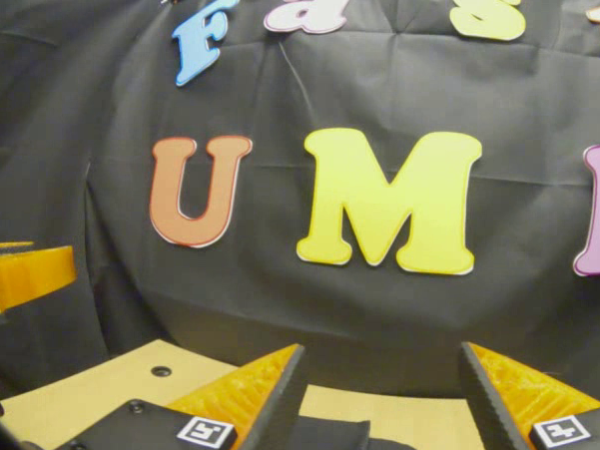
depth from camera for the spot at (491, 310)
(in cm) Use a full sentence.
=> The z-distance from the camera to the spot at (491, 310) is 49.2 cm.
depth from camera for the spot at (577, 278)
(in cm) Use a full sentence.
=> The z-distance from the camera to the spot at (577, 278) is 42.3 cm.
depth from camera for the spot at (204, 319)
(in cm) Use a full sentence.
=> The z-distance from the camera to the spot at (204, 319) is 73.9 cm.
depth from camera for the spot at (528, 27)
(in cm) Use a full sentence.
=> The z-distance from the camera to the spot at (528, 27) is 45.3 cm.
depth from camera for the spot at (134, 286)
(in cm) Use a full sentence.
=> The z-distance from the camera to the spot at (134, 286) is 80.3 cm.
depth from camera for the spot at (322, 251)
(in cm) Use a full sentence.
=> The z-distance from the camera to the spot at (322, 251) is 61.3 cm.
